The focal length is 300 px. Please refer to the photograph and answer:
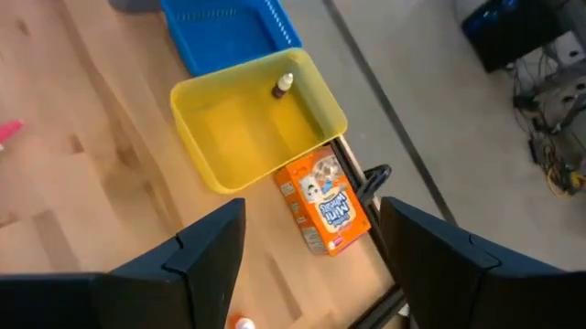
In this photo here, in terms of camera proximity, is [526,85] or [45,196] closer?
[45,196]

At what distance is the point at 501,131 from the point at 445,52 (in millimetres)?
673

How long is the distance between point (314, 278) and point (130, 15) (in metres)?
0.401

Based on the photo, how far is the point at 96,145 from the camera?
31.5 cm

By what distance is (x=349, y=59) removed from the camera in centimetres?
167.8

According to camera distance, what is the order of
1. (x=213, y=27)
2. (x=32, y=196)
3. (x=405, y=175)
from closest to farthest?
(x=32, y=196)
(x=213, y=27)
(x=405, y=175)

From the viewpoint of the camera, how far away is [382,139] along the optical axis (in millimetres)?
1601

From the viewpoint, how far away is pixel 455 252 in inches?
2.60

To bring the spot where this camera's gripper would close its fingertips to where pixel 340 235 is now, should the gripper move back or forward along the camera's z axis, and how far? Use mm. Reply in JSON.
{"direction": "forward", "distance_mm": 251}

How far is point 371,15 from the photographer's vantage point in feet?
6.133

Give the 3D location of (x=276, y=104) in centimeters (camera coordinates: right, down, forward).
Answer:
(-2.1, -8.3, 41.9)

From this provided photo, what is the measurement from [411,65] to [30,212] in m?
2.017

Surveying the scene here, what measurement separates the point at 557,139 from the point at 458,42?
3.491 ft

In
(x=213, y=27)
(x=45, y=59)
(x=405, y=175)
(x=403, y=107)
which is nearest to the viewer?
(x=45, y=59)

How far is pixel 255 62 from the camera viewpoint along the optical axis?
13.91 inches

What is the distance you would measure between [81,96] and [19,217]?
13.5 cm

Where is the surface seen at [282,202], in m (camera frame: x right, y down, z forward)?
(-0.011, 0.050, 0.383)

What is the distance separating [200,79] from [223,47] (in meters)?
0.118

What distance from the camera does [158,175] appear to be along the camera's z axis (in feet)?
1.089

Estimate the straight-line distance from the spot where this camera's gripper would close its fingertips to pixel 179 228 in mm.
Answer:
258

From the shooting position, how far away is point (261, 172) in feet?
1.255

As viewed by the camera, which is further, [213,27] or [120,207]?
[213,27]

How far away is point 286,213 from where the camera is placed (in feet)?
1.247

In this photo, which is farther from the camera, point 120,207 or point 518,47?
point 518,47

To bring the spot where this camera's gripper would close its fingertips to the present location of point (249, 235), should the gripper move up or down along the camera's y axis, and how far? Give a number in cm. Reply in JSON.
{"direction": "down", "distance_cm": 6.7}

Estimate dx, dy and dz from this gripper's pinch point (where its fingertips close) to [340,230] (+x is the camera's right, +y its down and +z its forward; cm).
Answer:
(4.9, 6.3, 25.3)

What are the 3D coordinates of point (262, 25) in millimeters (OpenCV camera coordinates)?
(-42, -204, 437)
